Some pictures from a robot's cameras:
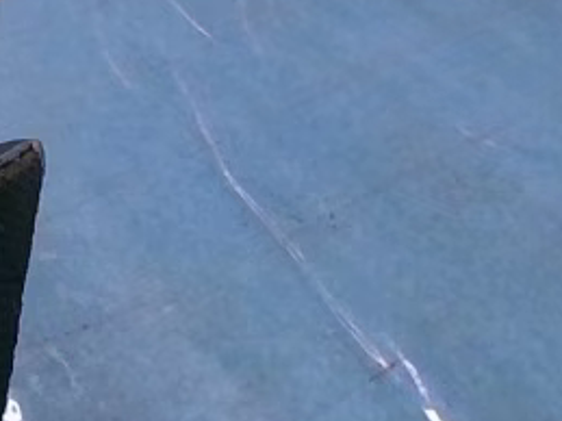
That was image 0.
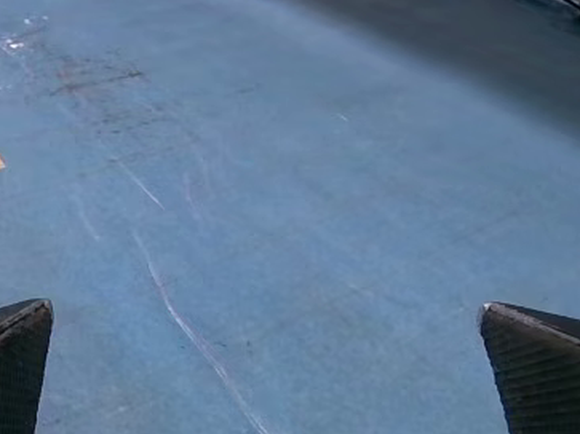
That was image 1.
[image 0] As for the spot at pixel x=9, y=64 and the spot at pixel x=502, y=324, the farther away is the spot at pixel x=9, y=64.
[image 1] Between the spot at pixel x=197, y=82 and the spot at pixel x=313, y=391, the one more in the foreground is the spot at pixel x=313, y=391.
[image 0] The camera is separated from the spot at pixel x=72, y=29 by 28.0 centimeters.
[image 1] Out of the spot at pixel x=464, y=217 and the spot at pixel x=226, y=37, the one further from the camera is the spot at pixel x=226, y=37.
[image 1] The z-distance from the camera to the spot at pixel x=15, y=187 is 26.8 centimeters.
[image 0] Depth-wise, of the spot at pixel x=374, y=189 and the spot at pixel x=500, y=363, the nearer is the spot at pixel x=500, y=363.
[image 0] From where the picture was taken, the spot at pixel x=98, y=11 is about 28.8 centimeters away.
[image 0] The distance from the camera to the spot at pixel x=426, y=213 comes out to 22.6 centimeters.
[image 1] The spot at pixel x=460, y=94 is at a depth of 40.6 centimeters.
